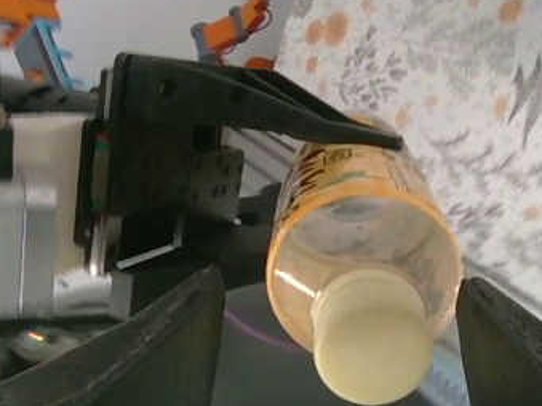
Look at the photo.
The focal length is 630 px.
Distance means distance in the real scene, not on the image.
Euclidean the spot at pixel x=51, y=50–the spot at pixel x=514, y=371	72.2 cm.
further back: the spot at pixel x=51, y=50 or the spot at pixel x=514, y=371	The spot at pixel x=51, y=50.
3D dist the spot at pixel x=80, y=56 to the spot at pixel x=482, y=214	48.8 cm.
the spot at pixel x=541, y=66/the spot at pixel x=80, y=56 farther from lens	The spot at pixel x=80, y=56.
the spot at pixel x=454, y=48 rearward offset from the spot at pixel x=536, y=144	7.7 cm.
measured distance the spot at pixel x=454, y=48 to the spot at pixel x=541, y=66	9.6 cm.
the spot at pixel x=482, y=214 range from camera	52.6 cm.
